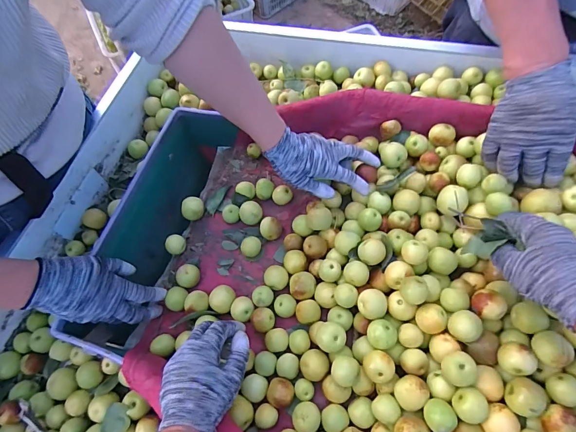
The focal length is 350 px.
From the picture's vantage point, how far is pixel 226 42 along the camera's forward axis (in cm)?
41.9

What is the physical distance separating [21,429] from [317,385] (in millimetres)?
392

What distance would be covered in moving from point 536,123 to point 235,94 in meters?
0.375

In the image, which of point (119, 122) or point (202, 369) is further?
point (119, 122)

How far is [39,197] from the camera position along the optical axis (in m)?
0.471

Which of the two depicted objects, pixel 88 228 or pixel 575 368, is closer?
pixel 575 368

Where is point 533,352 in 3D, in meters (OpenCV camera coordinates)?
(0.263, 0.146, 0.377)

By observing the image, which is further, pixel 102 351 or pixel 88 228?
pixel 88 228

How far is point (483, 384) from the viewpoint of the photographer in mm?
381

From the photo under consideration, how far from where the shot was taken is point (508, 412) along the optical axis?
1.198 feet

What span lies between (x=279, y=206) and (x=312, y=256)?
0.374 feet

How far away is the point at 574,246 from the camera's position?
0.323 metres

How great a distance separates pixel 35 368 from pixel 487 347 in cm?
60.3

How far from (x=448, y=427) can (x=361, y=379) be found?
0.104 metres

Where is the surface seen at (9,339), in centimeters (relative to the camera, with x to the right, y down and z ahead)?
(-41.0, 18.2, 51.8)

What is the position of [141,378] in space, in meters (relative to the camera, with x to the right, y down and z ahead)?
(-0.168, 0.186, 0.403)

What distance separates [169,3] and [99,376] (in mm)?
478

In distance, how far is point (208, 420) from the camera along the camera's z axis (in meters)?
0.349

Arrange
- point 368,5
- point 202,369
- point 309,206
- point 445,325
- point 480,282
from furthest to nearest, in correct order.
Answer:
point 368,5
point 309,206
point 480,282
point 445,325
point 202,369

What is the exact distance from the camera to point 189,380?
0.359 m

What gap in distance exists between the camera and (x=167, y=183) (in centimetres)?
61.8

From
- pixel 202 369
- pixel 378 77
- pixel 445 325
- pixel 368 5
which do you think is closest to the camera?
pixel 202 369

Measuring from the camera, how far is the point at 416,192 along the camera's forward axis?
20.16 inches
